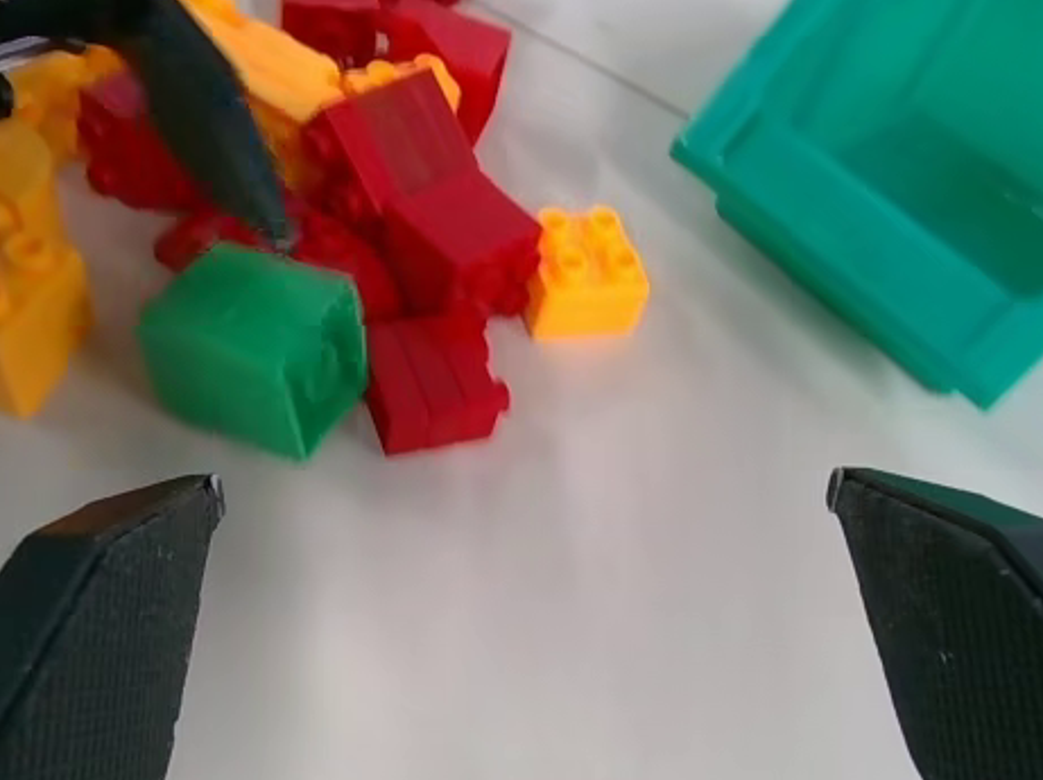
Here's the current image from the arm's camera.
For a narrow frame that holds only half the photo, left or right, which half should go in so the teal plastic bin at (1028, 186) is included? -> right
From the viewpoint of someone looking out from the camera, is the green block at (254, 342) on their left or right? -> left
